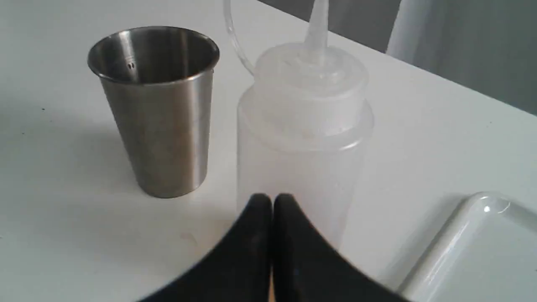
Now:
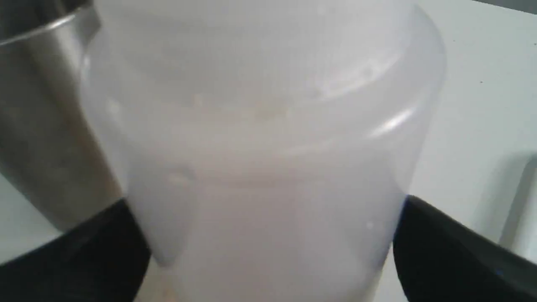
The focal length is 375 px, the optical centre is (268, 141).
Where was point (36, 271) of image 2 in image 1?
on the gripper
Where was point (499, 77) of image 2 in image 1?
[457, 141]
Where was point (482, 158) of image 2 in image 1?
[429, 194]
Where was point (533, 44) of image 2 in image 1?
[490, 121]
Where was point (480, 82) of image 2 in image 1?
[442, 143]
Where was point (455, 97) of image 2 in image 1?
[421, 151]
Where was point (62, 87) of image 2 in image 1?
[182, 109]
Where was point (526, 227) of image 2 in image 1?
[445, 240]
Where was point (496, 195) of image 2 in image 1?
[431, 219]
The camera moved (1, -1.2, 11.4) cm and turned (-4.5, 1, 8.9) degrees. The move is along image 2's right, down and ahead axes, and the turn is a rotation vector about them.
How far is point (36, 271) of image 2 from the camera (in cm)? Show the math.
Same point in image 1: it moves with the camera, so can't triangulate
Depth by eye ≈ 7.1 cm
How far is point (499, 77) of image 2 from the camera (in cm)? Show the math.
Same point in image 1: (457, 141)
Lens distortion: small
Corrected for the turn = (457, 141) rotated by (4.5, -1, -8.9) degrees = (445, 83)
Shift in x = 445 - 499 = -54 px
Pixels from centre = 445 - 268 = 177 px
Depth = (focal length × move right - pixels from centre × move ahead) / shift = (375 × 1 - 177 × 11.4) / (-54) = (375 - 2017.8) / (-54) = -1642.8 / (-54) = 30.4 cm
